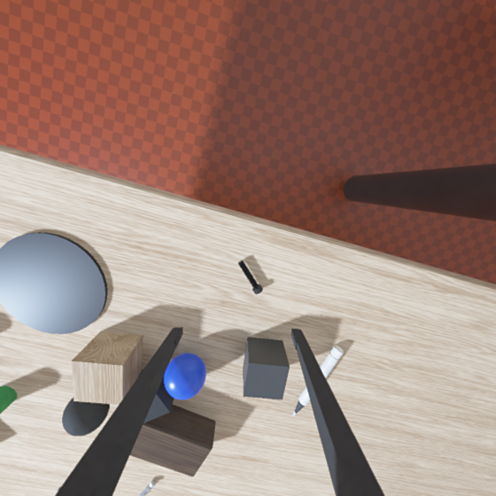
Operator: from the fingertips, is the ball @ column 83, row 417 under 30 centimeters away
Write 1 for yes and 0 for no.
Robot: 1
Operator: wrist cam: the ball @ column 185, row 375 above or below the jaws' center line, how far
(Unit: centimetres)
Robot: 7.0 centimeters down
Operator: Please report the distance between the fingertips and the cube @ column 107, row 368. (Unit: centimetres)
Robot: 12.6 centimeters
Operator: With respect to the gripper, is the coaster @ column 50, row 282 located on the left or on the right?
Robot: Left
Operator: According to the camera on the gripper, do we move up or down to point at the cube @ column 265, row 368?
Robot: Down
